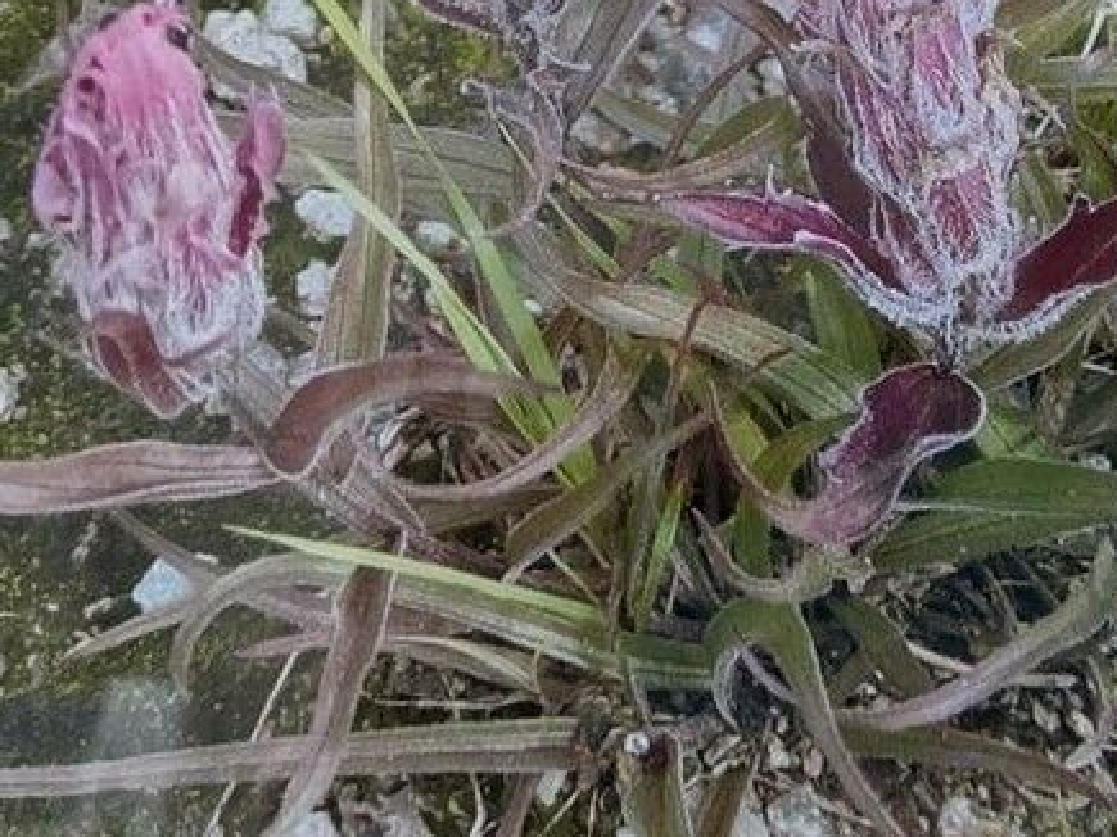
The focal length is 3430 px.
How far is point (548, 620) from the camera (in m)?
0.286
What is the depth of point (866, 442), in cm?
26.5
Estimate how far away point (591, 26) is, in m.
0.284
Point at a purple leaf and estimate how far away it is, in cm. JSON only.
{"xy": [879, 453], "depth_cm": 26.5}
